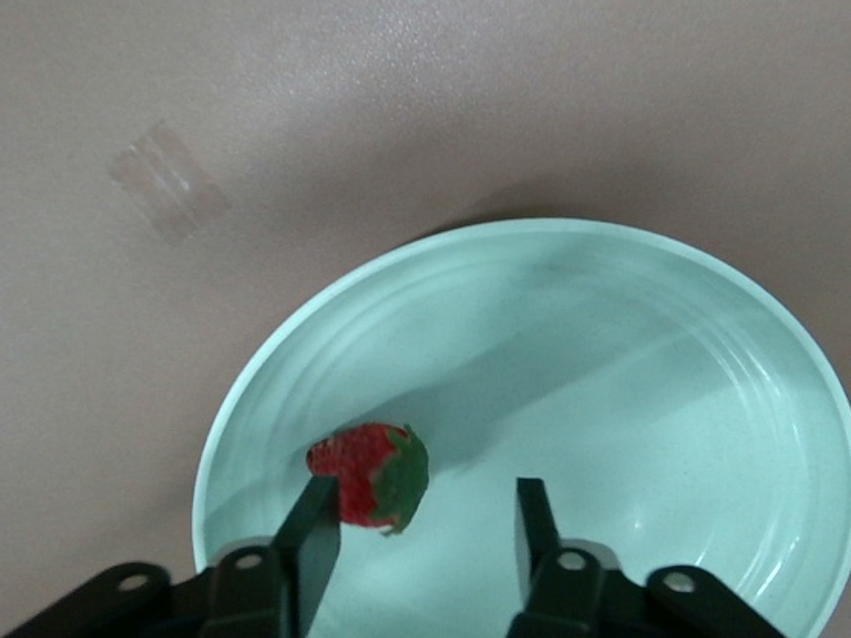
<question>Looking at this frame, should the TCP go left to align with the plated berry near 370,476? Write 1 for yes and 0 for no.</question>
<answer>1</answer>
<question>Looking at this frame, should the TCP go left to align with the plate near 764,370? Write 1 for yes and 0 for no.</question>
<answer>0</answer>
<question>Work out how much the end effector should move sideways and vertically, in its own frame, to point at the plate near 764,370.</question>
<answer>10.0 cm to the right, 3.5 cm up</answer>
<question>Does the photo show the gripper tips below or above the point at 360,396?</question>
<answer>below</answer>
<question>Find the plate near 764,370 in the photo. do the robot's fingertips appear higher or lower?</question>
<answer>lower</answer>
